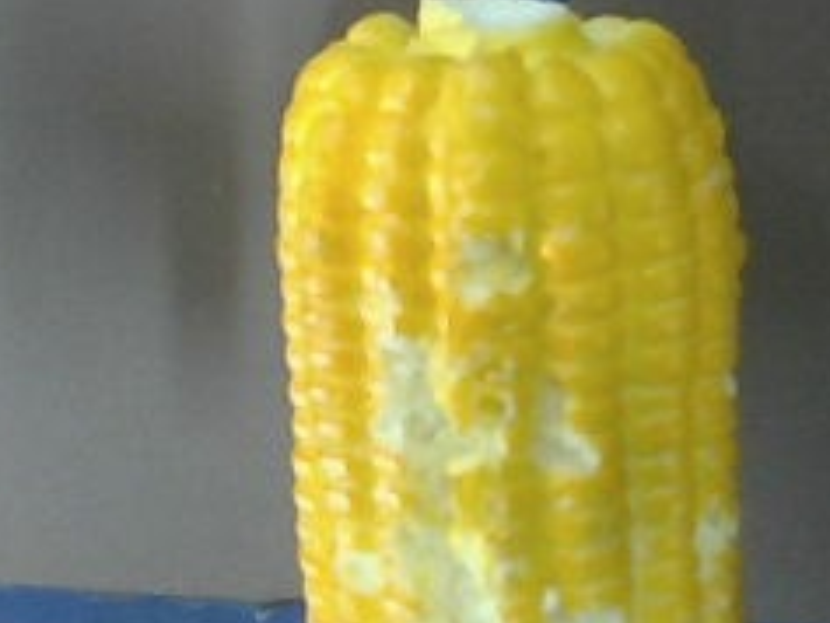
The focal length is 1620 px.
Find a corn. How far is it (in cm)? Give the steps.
Pixel: (509, 453)
Endpoints: (295, 469), (737, 469)
Apparent size = 737 - 295 = 442 px
Physical size ~ 4.8 cm
Depth = focal length * physical size / apparent size = 1620 * 4.8 / 442 = 17.6 cm
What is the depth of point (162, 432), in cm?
21.9
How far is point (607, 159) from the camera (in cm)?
16.1
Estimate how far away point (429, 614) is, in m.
0.17
